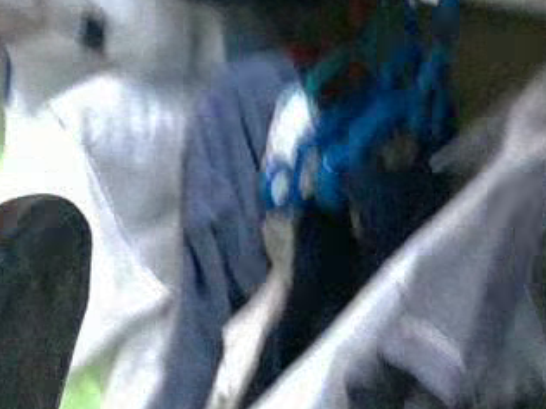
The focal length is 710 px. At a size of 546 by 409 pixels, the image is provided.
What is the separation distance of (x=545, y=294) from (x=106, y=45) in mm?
459

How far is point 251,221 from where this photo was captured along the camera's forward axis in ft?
1.55

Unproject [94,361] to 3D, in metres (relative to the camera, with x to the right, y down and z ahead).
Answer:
(-0.134, 0.118, 0.530)

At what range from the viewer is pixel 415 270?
365mm

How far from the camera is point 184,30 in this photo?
1.676 feet

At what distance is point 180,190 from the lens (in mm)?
515

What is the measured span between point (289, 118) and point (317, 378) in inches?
6.89

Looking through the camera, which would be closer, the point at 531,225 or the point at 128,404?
the point at 531,225

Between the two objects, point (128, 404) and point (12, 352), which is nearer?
point (12, 352)

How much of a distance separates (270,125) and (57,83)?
7.04 inches

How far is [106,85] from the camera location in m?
0.53

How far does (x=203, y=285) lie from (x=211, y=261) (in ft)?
0.08

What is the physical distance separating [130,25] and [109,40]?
0.02 m

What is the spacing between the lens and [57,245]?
3.43 inches

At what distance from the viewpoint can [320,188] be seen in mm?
456

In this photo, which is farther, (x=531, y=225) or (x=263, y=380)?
(x=263, y=380)

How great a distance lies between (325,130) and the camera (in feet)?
1.54

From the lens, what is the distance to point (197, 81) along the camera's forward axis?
544 mm

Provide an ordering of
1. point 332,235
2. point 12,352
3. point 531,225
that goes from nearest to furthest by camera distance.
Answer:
point 12,352
point 531,225
point 332,235

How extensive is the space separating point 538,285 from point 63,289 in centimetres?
6.8

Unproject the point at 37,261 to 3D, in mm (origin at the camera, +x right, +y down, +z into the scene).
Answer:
(-27, 6, 80)

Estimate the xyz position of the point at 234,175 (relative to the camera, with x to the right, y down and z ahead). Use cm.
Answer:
(-2.6, -1.9, 47.6)

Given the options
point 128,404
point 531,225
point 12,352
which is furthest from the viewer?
point 128,404
